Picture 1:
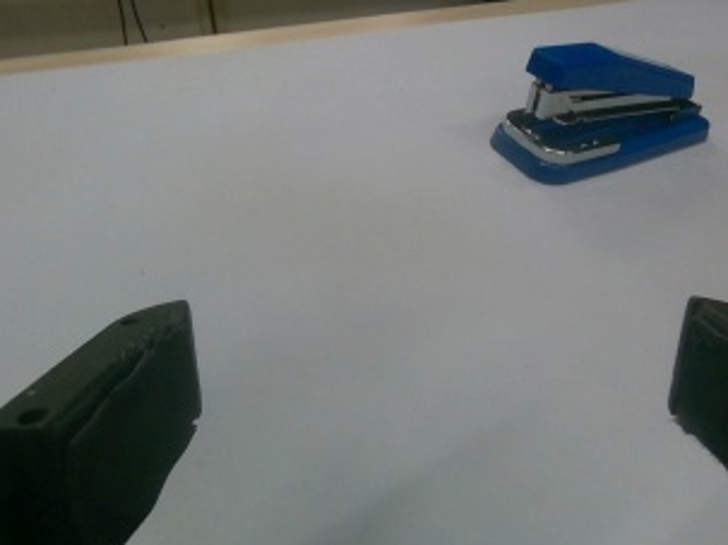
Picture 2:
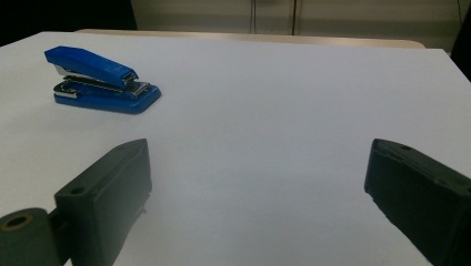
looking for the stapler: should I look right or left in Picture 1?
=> right
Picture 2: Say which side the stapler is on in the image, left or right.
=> left
